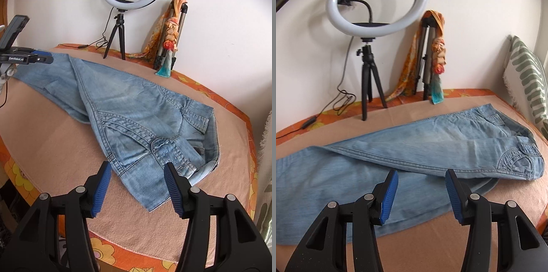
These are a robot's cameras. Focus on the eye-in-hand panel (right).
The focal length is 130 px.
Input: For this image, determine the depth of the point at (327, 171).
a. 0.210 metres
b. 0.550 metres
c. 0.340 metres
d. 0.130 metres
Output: a
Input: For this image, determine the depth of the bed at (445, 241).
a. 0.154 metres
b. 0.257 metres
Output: a
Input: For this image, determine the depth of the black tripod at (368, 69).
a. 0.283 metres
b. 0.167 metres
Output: a
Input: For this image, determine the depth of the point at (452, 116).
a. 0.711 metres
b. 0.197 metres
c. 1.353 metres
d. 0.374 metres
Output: d
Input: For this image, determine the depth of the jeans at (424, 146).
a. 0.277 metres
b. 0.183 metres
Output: a
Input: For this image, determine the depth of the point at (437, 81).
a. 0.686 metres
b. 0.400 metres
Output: b
